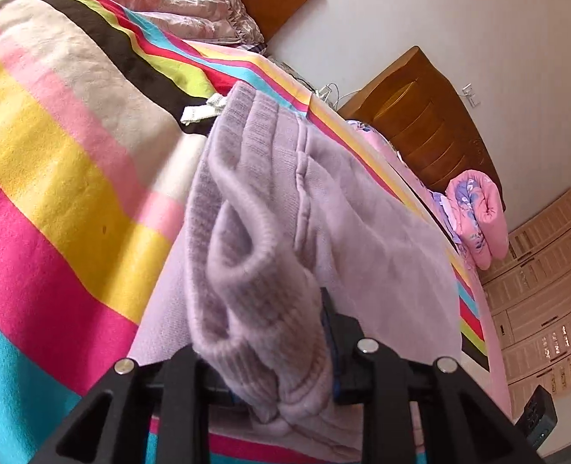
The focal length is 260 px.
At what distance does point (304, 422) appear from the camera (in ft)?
0.238

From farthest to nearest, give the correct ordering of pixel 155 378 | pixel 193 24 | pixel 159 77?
pixel 193 24 → pixel 159 77 → pixel 155 378

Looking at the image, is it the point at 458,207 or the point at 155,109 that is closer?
the point at 155,109

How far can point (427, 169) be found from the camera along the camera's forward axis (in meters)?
1.590

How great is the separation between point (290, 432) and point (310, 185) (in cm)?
12.5

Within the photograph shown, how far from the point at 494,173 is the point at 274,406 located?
7.590 ft

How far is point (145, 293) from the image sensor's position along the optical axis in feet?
0.371

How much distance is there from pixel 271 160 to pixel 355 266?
0.254 ft

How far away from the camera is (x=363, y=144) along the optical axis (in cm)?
50.9

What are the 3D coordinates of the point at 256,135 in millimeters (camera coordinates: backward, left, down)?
(-151, 18, -58)

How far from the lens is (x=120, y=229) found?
0.118m

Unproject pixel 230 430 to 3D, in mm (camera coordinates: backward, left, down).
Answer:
(-81, 21, 78)

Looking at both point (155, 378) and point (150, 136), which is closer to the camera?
point (155, 378)

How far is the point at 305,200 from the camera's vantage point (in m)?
0.140

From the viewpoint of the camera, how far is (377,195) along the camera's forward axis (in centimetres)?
21.9

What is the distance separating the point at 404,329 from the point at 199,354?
0.150m

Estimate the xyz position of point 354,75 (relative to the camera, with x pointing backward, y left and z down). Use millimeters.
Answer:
(-1347, -412, -932)

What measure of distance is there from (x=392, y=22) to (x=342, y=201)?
1.570m

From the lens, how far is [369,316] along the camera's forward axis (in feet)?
0.476

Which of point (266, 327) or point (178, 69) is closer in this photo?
point (266, 327)

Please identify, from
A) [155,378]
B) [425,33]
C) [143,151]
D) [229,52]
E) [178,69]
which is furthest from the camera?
[425,33]

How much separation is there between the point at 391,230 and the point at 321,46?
1464 millimetres

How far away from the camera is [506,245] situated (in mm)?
1391
